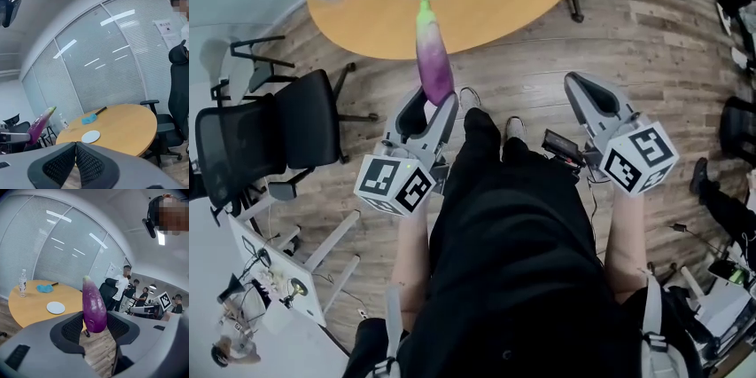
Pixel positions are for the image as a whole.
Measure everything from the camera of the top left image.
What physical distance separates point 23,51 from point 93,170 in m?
3.207

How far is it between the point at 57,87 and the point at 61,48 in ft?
2.655

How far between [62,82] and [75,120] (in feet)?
2.694

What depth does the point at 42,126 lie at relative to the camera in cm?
19.6

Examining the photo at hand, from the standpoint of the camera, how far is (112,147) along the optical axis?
38.4 cm

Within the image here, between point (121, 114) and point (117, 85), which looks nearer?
point (121, 114)

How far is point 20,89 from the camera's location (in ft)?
6.657

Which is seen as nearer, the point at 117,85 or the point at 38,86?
the point at 117,85

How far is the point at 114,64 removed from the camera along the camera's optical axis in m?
1.087

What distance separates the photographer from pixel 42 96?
177.3cm

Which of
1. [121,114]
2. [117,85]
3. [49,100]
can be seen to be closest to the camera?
[121,114]

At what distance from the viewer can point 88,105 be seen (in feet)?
4.456

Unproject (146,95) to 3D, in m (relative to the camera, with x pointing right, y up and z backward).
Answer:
(0.736, 0.004, -1.015)

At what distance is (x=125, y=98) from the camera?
1.125 metres

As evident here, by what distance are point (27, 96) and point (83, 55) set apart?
2513 mm

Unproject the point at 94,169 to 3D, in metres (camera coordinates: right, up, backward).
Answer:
(0.003, -0.071, -0.052)

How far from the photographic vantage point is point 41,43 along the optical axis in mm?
1433
